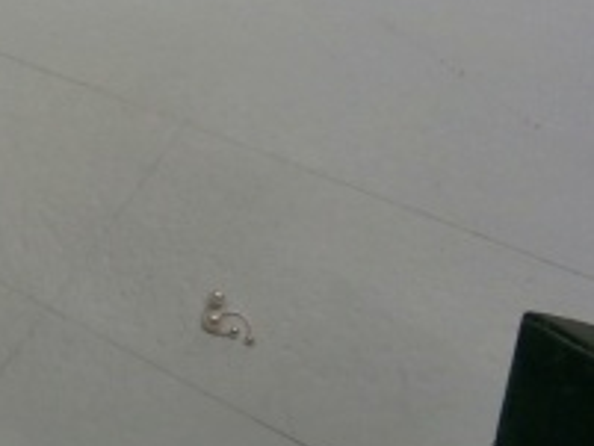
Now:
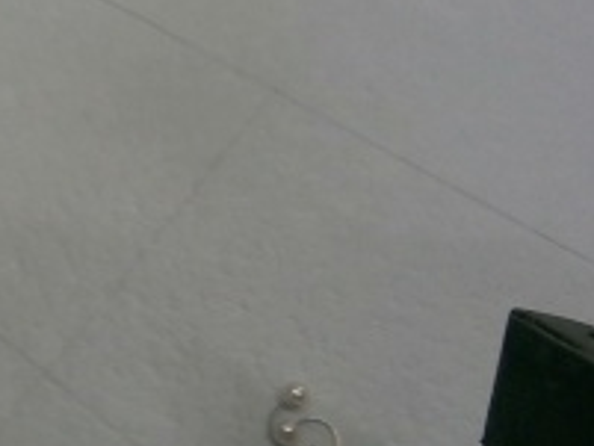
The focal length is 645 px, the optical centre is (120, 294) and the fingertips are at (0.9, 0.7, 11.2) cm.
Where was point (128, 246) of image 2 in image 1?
[97, 225]
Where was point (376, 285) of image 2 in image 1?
[263, 230]
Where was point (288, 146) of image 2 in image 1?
[197, 155]
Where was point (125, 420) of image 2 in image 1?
[106, 330]
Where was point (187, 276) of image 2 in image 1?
[139, 238]
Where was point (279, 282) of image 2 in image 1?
[200, 235]
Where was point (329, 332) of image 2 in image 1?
[235, 261]
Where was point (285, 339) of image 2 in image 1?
[207, 269]
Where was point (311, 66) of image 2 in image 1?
[207, 106]
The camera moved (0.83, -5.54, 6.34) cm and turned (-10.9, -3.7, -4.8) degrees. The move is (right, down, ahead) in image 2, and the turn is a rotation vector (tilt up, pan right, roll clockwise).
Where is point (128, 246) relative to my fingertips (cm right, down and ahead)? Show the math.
Match in image 1: (97, 225)
Lens distortion: small
With the camera's turn undone = (97, 225) rotated by (10.9, 3.7, 4.8) degrees = (150, 97)
Shift in y = 97 - 246 = -149 px
Pixels from centre = 97 - 294 = -197 px
Depth = (focal length · move down - pixels from centre · move ahead) / shift = (645 · (-5.54) - (-197) · 6.34) / (-149) = (-3573.3 - (-1248.98)) / (-149) = -2324.32 / (-149) = 15.6 cm
Right of the camera = (x - centre x) · depth / focal length = (128 - 120) · 15.6 / 645 = 0.2 cm
Down from the camera = (y - centre y) · depth / focal length = (246 - 294) · 15.6 / 645 = -1.2 cm
Offset = (right, down, depth) - fingertips = (0.2, -1.2, 15.6) - (0.9, 0.7, 11.2) = (-0.7, -1.9, 4.4) cm
Would closing now pinch that exact spot? no
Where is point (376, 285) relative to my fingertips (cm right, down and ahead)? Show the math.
Match in image 1: (263, 230)
Lens distortion: small
With the camera's turn undone = (263, 230) rotated by (10.9, 3.7, 4.8) degrees = (324, 115)
Shift in y = 115 - 285 = -170 px
Pixels from centre = 115 - 294 = -179 px
Depth = (focal length · move down - pixels from centre · move ahead) / shift = (645 · (-5.54) - (-179) · 6.34) / (-170) = (-3573.3 - (-1134.86)) / (-170) = -2438.44 / (-170) = 14.3 cm
Right of the camera = (x - centre x) · depth / focal length = (376 - 120) · 14.3 / 645 = 5.7 cm
Down from the camera = (y - centre y) · depth / focal length = (285 - 294) · 14.3 / 645 = -0.2 cm
Offset = (right, down, depth) - fingertips = (5.7, -0.2, 14.3) - (0.9, 0.7, 11.2) = (4.8, -0.9, 3.1) cm
Would closing now pinch that exact spot? no
